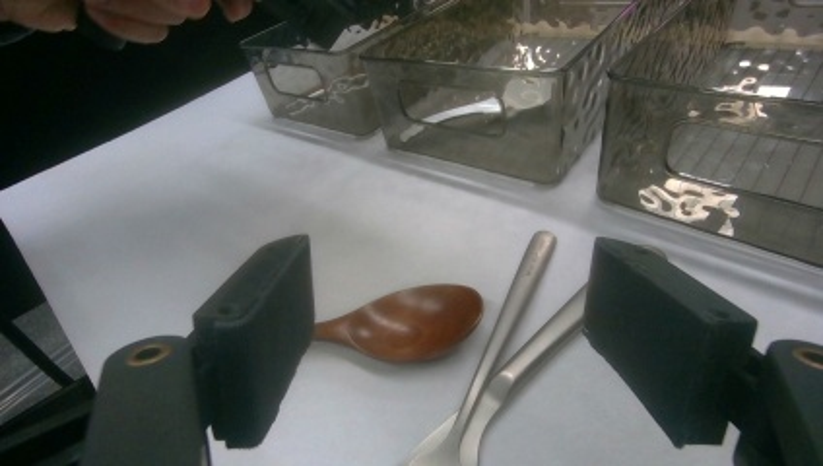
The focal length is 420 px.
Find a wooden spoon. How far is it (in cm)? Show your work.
Position in the image: (412, 325)
Endpoints: (396, 292), (403, 362)
Span in pixels = sqrt((403 - 396)^2 + (362 - 292)^2) = 70 px
True span: about 3.3 cm
Distance = focal length * true span / span in pixels = 420 * 3.3 / 70 = 19.8 cm
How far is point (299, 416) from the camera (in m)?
0.19
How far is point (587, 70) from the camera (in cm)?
24.3
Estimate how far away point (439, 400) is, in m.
0.18
